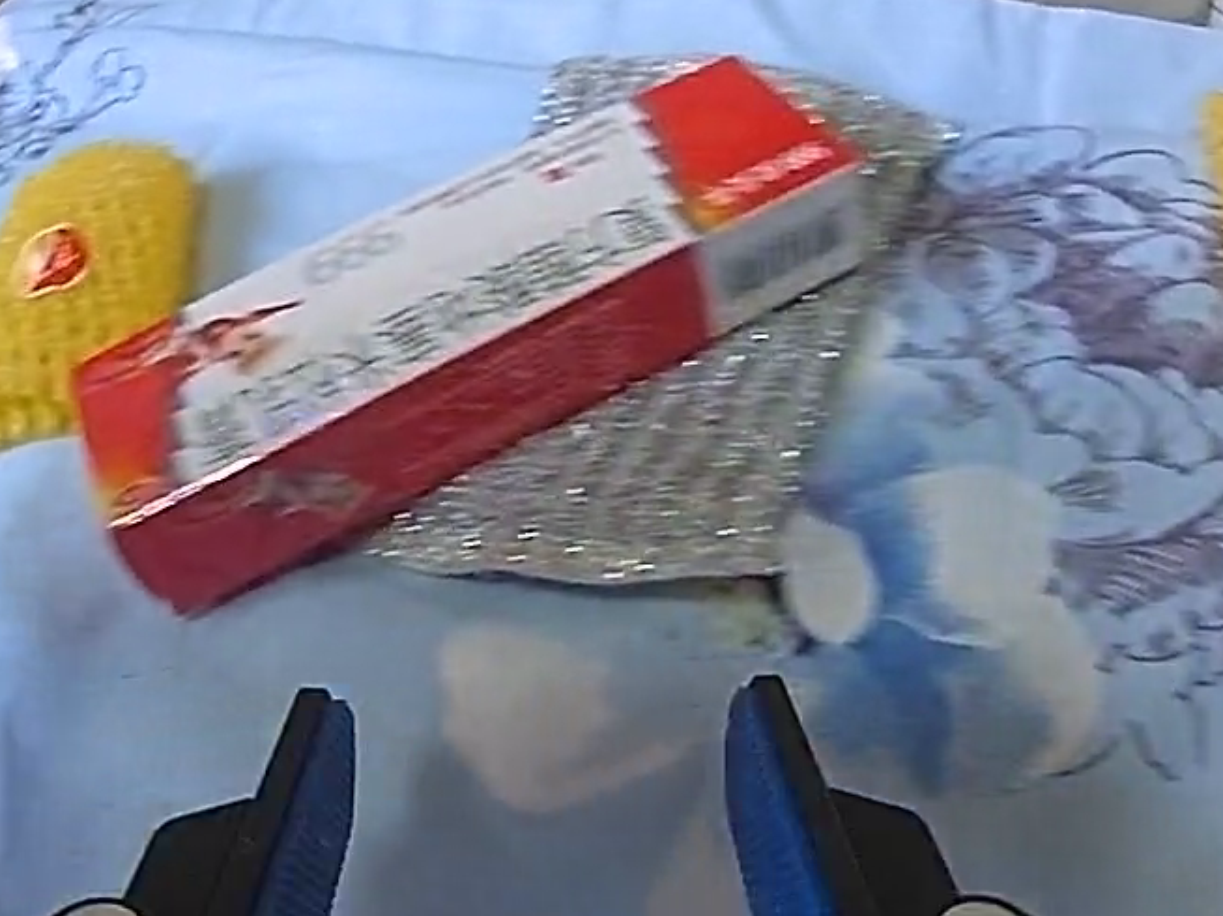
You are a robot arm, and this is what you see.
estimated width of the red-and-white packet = 45 millimetres
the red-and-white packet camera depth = 173 millimetres
